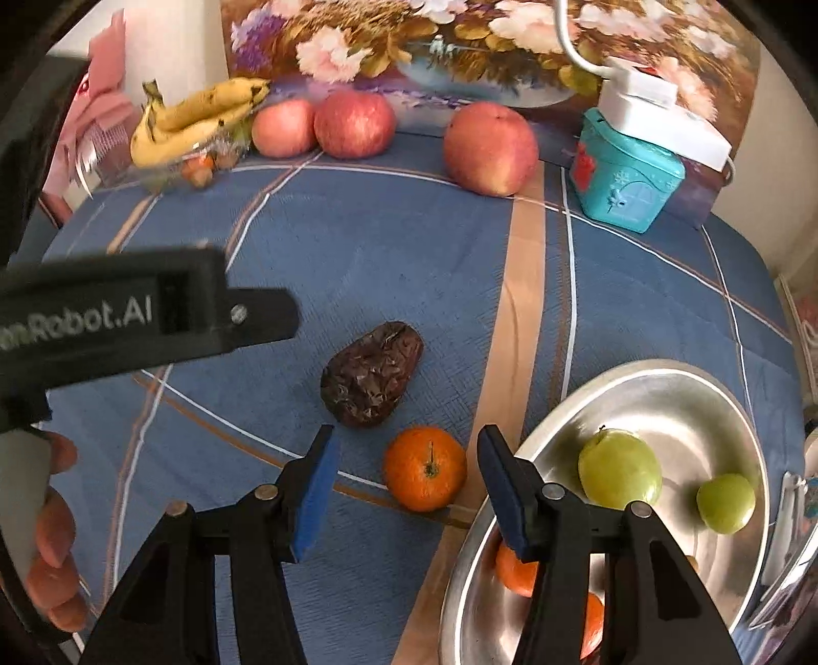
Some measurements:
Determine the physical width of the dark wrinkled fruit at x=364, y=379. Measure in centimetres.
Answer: 3.4
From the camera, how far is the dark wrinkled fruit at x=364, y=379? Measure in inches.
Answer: 5.1
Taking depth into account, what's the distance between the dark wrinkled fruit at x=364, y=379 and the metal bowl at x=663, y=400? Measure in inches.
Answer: 6.4
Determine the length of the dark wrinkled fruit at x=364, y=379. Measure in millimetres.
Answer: 54
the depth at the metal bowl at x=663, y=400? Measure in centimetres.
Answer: 13.1
